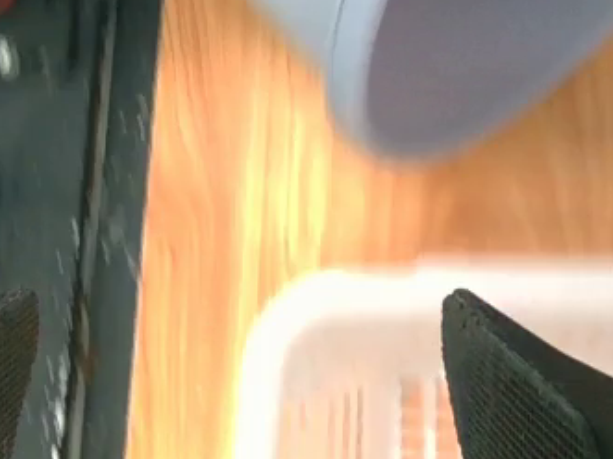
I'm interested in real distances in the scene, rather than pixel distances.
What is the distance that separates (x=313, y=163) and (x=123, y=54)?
0.419 ft

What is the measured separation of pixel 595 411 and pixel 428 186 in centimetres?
29.8

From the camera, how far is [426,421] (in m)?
0.374

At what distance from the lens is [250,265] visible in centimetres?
40.0

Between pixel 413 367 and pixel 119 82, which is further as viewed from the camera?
pixel 119 82

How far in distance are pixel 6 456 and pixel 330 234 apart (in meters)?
0.270

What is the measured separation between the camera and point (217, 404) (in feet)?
1.302

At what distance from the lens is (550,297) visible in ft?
0.875

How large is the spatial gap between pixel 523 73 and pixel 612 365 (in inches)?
4.99

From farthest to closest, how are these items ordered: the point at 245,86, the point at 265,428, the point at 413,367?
1. the point at 245,86
2. the point at 413,367
3. the point at 265,428

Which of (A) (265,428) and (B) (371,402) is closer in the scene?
(A) (265,428)

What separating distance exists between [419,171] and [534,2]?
106mm

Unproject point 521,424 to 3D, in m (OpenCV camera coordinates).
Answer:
(0.028, 0.025, 0.105)

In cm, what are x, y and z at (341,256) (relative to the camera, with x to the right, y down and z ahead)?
(1.7, 1.3, 39.0)

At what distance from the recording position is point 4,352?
0.131m

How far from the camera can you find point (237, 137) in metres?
0.408

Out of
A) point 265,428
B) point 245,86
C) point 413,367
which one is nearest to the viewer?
point 265,428

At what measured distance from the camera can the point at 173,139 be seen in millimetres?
416

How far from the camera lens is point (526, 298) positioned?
269 millimetres

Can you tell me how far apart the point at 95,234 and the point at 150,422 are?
104 mm

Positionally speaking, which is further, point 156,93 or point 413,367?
point 156,93

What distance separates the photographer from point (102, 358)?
0.417 m

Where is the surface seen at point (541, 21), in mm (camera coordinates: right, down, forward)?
(89, -79, 304)
